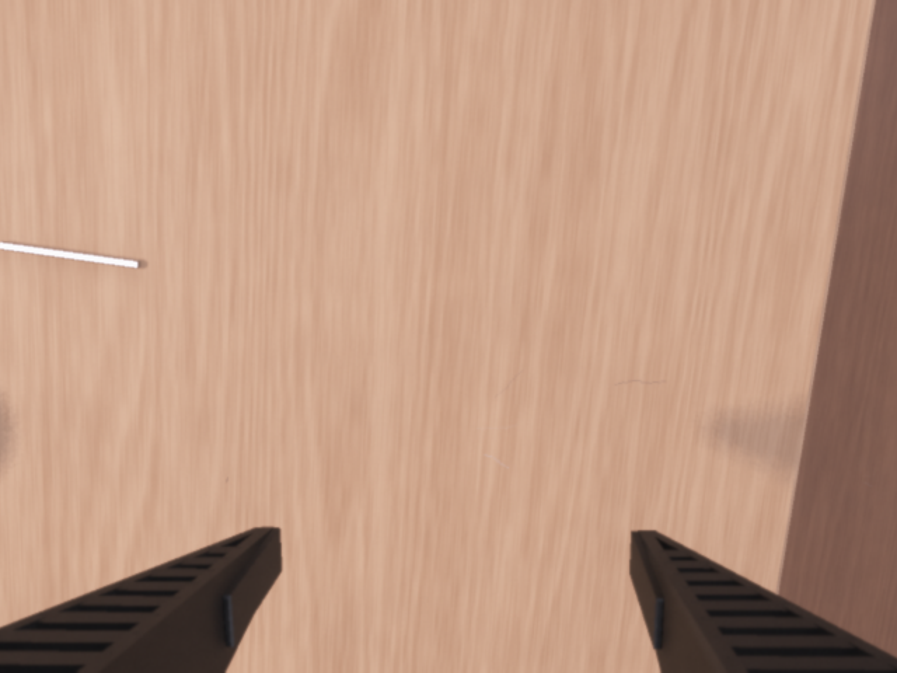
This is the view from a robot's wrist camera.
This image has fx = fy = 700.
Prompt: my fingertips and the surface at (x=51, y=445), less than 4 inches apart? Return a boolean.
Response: false

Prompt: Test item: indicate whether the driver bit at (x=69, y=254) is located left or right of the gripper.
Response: left

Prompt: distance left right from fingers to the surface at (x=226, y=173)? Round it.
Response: left: 8 centimetres

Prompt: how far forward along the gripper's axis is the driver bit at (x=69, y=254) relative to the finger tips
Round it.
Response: 11 centimetres

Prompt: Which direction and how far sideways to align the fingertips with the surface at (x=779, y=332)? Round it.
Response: right: 10 centimetres

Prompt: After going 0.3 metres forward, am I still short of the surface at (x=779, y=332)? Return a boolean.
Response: false

